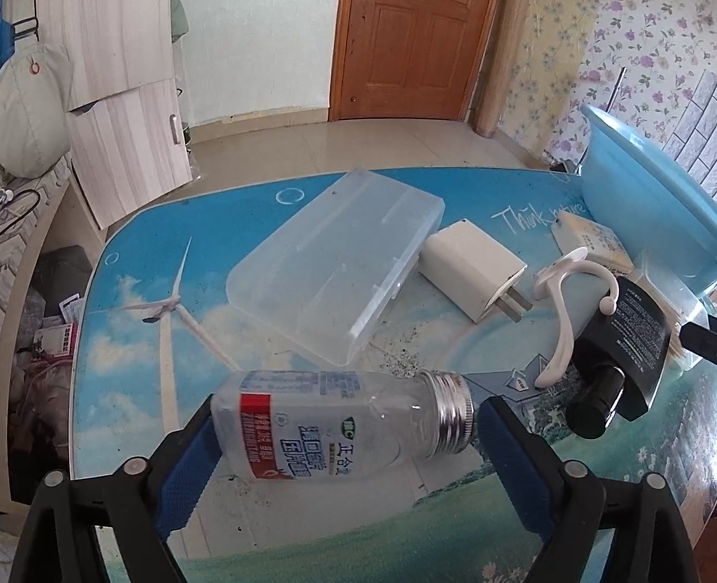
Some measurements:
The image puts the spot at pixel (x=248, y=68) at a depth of 1.142 m.
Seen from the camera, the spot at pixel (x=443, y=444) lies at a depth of 0.095 m.
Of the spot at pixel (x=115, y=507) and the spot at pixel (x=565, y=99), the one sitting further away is the spot at pixel (x=565, y=99).
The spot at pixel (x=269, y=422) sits 0.087 m from the camera.
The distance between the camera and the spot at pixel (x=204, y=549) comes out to 0.081 m.
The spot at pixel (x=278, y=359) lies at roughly 0.135 m from the camera.
